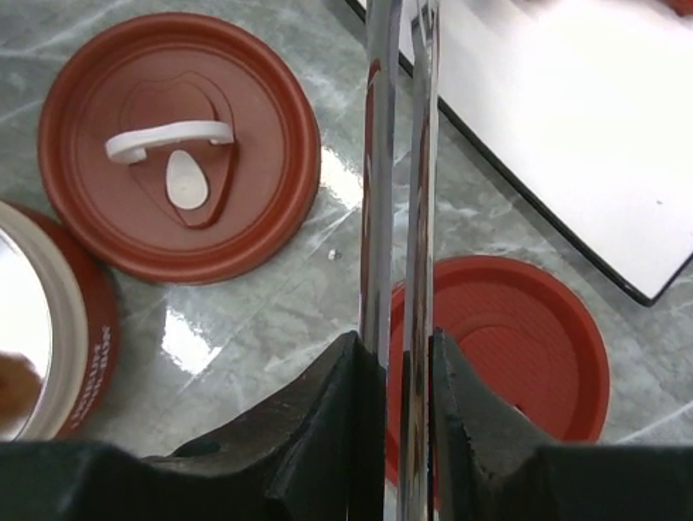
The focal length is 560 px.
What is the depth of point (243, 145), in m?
0.238
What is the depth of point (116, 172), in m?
0.231
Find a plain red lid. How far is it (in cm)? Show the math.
Position in the image: (166, 68)
Opposite edges: (38, 147), (320, 147)
Size in the image = 320 - 38 = 282 px
Real size ≈ 11.4 cm
Distance = focal length × real size / size in the image = 560 × 11.4 / 282 = 22.6 cm
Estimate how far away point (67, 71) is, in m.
0.226
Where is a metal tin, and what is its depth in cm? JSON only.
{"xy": [61, 288], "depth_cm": 19.9}
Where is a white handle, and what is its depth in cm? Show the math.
Position in the image: (125, 147)
Opposite edges: (106, 152), (229, 127)
Size in the image = √((229 - 106)² + (152 - 127)²) = 126 px
Real size ≈ 4.6 cm
Distance = focal length × real size / size in the image = 560 × 4.6 / 126 = 20.4 cm
